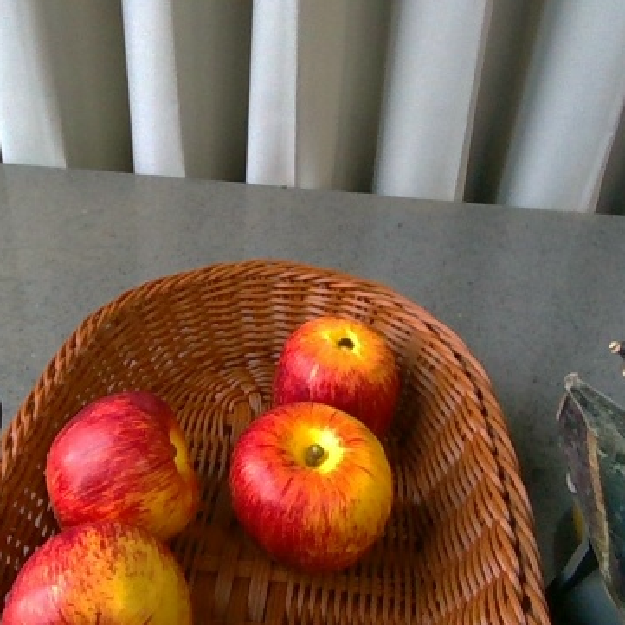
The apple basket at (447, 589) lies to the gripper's right.
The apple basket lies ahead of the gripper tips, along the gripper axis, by 4.4in.
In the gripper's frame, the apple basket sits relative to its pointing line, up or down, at 8.3in down.
